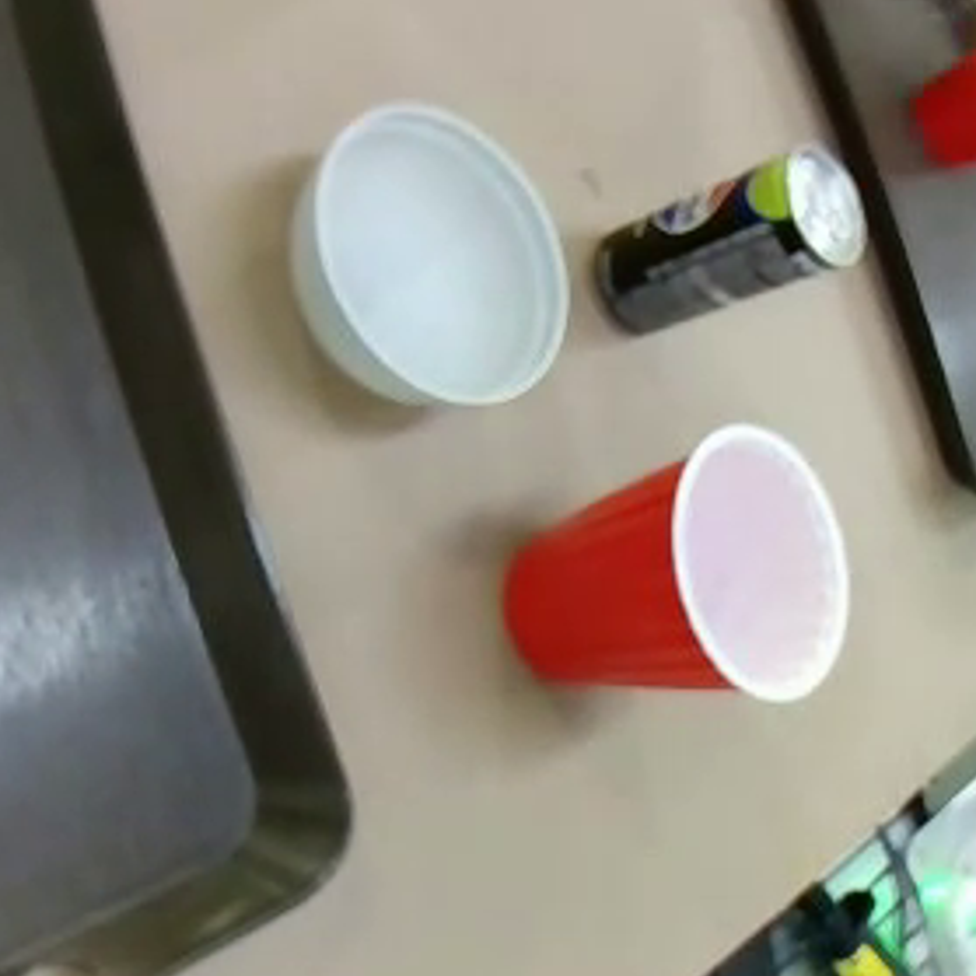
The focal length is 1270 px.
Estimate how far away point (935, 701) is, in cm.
70.9
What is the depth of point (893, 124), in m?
0.78
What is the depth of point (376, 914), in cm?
43.4
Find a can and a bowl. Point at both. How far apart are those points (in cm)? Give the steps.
Can: pixel (785, 222), depth ≈ 47.7 cm
Bowl: pixel (428, 250), depth ≈ 47.9 cm
Difference in the image plane ≈ 14.0 cm
Depth difference = 47.9 − 47.7 = 0.2 cm
Distance = √(difference in the image plane² + depth difference²) = √(14.0² + 0.2²) = 14.0 cm
